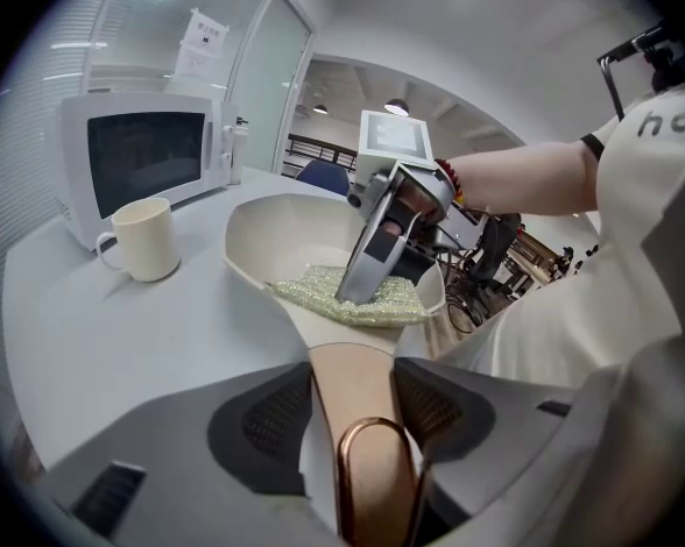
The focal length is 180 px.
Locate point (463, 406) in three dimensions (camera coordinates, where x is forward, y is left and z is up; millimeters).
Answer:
(42, -40, -45)

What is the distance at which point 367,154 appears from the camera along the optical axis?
11.7 centimetres

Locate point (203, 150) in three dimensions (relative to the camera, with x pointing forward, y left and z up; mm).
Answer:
(310, 341, 299)

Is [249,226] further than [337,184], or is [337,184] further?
[337,184]

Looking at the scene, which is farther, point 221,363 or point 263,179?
point 263,179

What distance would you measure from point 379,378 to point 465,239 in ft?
0.468

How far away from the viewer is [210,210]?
361 mm

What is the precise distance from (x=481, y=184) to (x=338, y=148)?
253.4 centimetres

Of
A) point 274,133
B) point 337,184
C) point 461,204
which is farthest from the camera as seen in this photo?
point 274,133

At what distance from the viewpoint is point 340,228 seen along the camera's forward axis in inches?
14.41

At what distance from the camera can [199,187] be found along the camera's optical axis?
357mm

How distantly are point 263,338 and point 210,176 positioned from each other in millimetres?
466

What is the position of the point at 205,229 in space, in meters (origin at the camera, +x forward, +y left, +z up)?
(0.300, 0.278, 0.089)

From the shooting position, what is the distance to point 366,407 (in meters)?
0.075

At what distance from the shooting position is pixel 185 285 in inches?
7.79

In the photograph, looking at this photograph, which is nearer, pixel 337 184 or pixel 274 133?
pixel 337 184

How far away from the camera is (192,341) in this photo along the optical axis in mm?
152

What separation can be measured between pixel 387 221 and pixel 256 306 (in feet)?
0.619

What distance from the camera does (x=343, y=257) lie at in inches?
14.11

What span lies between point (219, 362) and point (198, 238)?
249 mm

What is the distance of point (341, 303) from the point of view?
135mm

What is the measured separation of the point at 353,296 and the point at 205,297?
201 mm

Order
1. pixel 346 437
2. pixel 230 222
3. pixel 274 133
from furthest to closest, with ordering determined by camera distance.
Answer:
1. pixel 274 133
2. pixel 230 222
3. pixel 346 437
